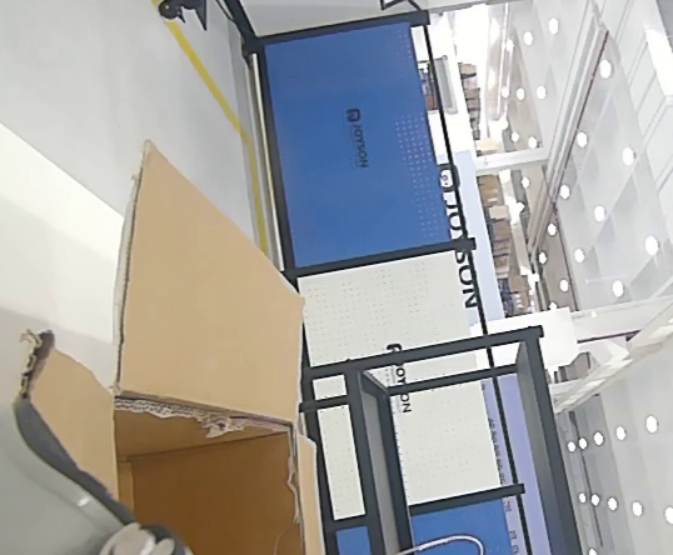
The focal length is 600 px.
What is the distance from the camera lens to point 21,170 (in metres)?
0.546

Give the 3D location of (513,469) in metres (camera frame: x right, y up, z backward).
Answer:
(0.944, -1.041, -3.087)

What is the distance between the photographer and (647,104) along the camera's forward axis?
183.20 inches

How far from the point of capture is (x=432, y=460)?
3239 millimetres

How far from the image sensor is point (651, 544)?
4.971 metres

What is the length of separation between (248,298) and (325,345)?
3.083 meters

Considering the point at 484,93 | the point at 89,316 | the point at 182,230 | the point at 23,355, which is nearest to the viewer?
the point at 182,230

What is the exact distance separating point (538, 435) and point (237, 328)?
2.583ft

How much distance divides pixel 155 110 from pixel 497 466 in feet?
7.617

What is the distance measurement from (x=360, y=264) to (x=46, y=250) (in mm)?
3080

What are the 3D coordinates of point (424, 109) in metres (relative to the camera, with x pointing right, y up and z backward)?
(0.539, 1.021, -3.818)

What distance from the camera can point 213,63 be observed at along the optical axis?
135.47 inches

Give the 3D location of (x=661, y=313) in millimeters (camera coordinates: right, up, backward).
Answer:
(2681, -248, -4609)

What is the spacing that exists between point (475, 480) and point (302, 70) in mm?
2709

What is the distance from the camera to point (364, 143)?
3.820 m

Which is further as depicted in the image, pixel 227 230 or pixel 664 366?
pixel 664 366

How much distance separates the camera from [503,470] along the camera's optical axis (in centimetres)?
314.2

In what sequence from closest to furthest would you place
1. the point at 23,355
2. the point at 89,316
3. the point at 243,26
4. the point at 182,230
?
the point at 182,230 < the point at 23,355 < the point at 89,316 < the point at 243,26

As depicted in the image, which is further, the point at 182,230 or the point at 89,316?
the point at 89,316

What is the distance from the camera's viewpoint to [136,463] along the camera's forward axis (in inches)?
22.94

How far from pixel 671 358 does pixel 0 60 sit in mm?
5216

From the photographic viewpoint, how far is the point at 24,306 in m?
0.509

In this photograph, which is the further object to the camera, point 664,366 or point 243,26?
point 664,366
